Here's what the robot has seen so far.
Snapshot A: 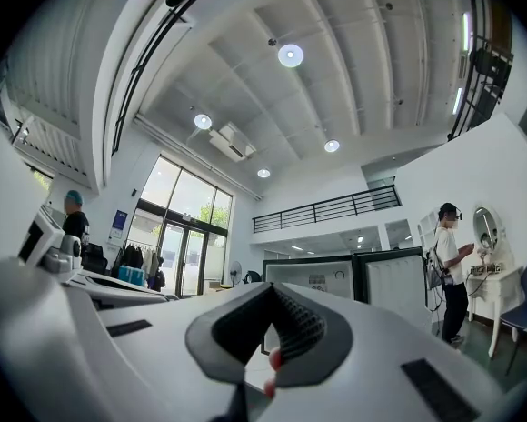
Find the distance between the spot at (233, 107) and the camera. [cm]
The camera is 376 centimeters from the spot at (233, 107).

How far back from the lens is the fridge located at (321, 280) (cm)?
Depth: 61 centimeters.

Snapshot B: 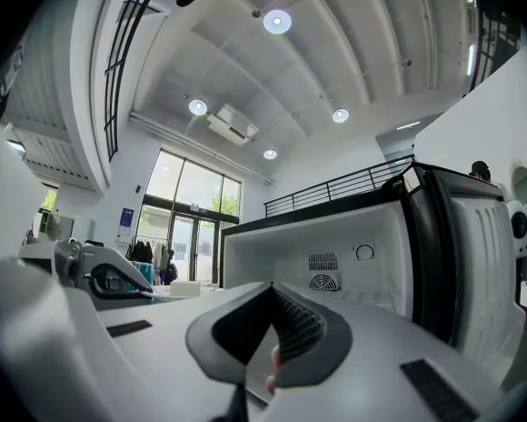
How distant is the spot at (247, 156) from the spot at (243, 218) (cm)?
About 256 centimeters.

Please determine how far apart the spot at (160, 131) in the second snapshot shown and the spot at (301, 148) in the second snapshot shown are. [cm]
Around 500 centimeters.

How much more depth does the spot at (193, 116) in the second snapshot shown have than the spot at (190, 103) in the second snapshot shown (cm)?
The spot at (193, 116) in the second snapshot shown is farther by 91 centimeters.

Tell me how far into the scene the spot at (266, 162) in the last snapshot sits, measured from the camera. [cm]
About 612 centimeters.

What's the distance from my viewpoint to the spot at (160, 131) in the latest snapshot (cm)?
I'd say 335 centimeters.

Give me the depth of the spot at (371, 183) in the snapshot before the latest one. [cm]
The spot at (371, 183) in the snapshot before the latest one sits about 404 centimeters away.

